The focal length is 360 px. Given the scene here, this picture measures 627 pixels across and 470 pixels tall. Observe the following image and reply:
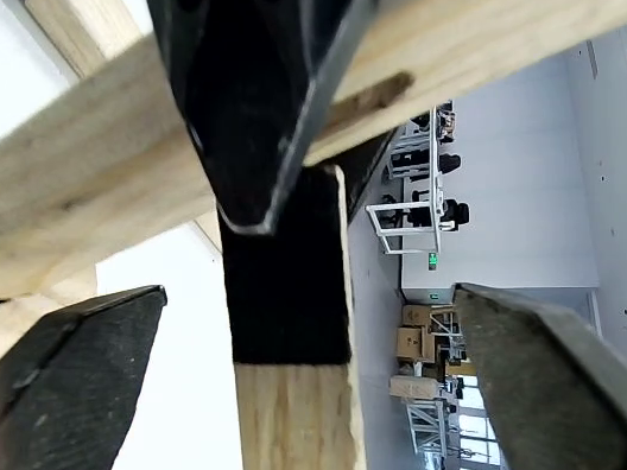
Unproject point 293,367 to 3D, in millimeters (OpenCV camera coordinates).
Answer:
(-4, 29, 77)

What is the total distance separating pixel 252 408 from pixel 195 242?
0.572 feet

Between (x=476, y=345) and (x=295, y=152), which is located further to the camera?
(x=476, y=345)

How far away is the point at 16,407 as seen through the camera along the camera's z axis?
4.9 centimetres

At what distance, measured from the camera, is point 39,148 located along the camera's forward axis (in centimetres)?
7.5

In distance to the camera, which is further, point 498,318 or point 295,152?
point 498,318

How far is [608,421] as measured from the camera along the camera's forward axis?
0.157 feet

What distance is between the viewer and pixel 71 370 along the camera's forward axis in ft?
0.20

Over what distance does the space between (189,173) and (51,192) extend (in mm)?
29

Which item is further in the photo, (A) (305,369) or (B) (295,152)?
(A) (305,369)

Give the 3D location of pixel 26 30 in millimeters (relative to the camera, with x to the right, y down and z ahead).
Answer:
(-119, -84, 156)

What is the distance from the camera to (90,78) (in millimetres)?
71

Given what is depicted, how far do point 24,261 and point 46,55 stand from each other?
0.11m

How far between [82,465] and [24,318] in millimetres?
107

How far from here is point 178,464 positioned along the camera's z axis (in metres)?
0.20

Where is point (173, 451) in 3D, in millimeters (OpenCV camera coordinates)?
(-82, 128, 201)

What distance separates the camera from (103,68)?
7.0cm

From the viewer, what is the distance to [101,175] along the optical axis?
0.07 meters

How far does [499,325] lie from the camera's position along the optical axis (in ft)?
0.25

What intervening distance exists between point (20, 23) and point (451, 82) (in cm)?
17.8

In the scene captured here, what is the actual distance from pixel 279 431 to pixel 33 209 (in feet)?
0.24
